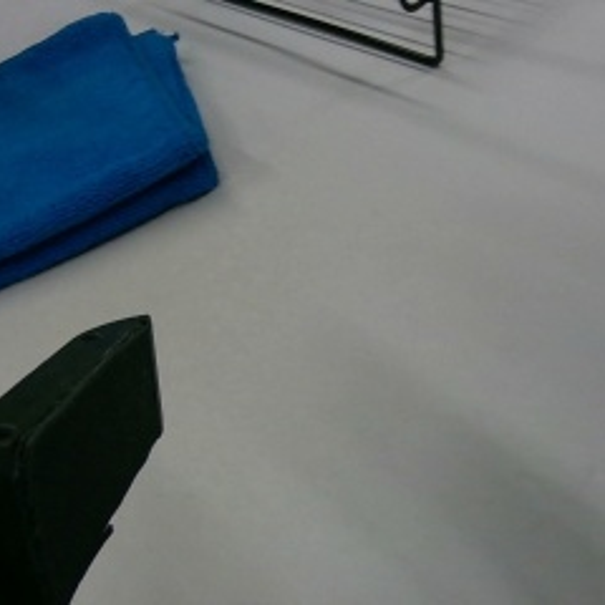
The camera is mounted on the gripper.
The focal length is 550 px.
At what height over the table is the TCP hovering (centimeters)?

~5.0 centimetres

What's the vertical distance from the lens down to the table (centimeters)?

~14.4 centimetres

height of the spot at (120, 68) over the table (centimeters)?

~1.8 centimetres

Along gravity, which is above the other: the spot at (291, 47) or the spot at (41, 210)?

The spot at (41, 210)

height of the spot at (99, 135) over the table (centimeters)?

~1.6 centimetres

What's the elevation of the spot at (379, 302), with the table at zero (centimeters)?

~0.0 centimetres

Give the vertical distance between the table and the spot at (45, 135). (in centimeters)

~1.5 centimetres

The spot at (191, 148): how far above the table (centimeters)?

~2.0 centimetres

